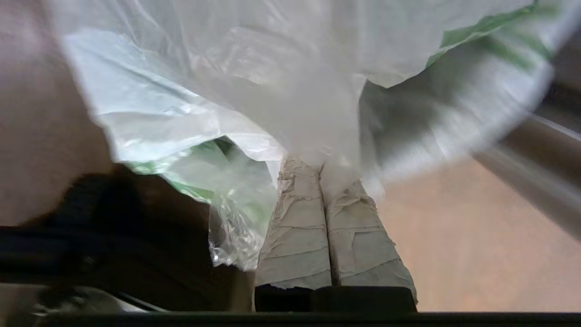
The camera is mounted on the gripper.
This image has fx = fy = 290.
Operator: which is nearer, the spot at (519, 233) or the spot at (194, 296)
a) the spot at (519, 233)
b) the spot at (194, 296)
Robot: b)
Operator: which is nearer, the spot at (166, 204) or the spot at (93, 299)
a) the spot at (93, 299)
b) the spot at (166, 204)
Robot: a)
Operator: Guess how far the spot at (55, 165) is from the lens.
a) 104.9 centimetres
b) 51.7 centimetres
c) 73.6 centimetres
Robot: b)
